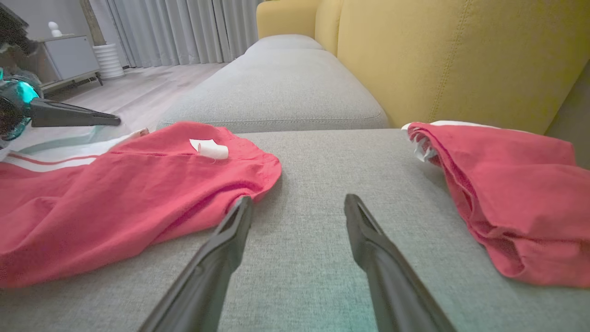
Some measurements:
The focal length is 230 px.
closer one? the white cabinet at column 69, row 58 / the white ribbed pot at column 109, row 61 the white cabinet
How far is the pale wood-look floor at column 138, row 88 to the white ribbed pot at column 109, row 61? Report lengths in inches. 31.7 in
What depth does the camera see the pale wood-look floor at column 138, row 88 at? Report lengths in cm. 213.7 cm
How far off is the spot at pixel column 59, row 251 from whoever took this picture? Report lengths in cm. 12.5 cm
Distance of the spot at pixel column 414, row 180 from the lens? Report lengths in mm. 217 mm
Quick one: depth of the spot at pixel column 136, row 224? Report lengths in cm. 14.8 cm
